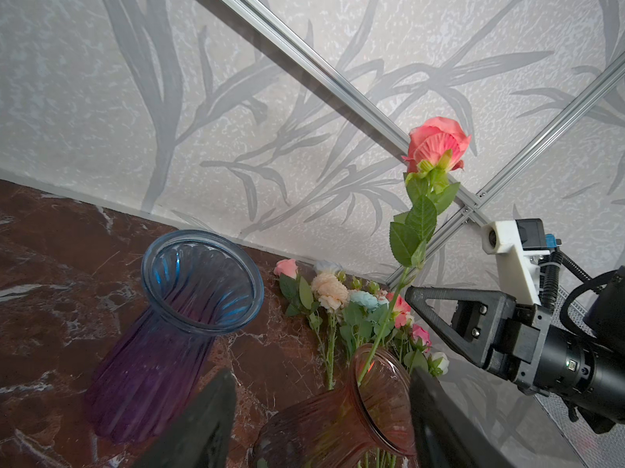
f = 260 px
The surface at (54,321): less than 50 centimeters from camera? Yes.
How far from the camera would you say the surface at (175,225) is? It's 54.9 centimeters away.
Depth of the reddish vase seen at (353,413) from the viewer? Estimated at 24.6 centimeters.
